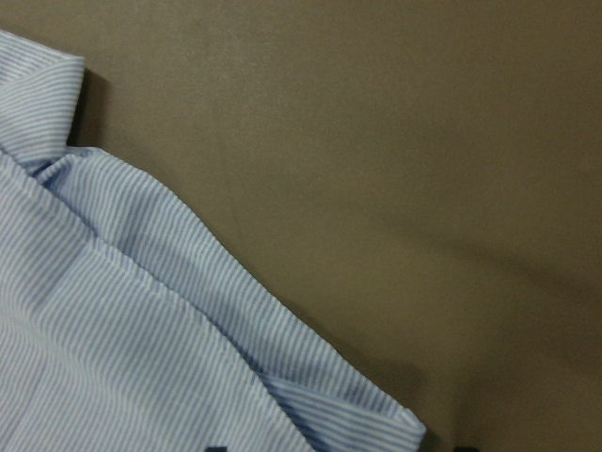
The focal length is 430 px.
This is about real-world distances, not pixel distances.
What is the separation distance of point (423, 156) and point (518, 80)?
0.041 meters

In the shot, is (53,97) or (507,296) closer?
(507,296)

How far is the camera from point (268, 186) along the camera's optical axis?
0.565 feet

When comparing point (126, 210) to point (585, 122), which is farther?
point (126, 210)

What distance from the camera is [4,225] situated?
175 millimetres

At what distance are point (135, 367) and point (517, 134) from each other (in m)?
0.162

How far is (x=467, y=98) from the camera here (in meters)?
0.156

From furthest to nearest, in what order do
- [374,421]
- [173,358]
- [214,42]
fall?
[214,42] → [173,358] → [374,421]

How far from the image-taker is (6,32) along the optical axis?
215 mm

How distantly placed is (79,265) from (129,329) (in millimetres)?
36

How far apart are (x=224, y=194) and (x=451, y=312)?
0.097 metres

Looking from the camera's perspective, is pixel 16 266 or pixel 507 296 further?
pixel 16 266

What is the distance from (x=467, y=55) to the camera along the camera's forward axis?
6.21 inches

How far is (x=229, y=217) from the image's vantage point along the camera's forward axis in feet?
0.575

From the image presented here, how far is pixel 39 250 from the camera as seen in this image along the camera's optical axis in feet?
0.581

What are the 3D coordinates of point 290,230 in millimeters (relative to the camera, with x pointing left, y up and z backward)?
(5, -2, -168)

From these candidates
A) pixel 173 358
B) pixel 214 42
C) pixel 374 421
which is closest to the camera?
pixel 374 421

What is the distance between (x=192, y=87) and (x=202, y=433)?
13.8cm

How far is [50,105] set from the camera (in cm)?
18.9

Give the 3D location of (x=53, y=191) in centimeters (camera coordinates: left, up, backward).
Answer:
(10.9, 1.4, -18.9)

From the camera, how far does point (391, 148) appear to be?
161 millimetres

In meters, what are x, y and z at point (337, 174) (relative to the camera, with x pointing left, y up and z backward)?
(-0.013, 0.019, -0.165)

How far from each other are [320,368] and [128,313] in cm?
7.8
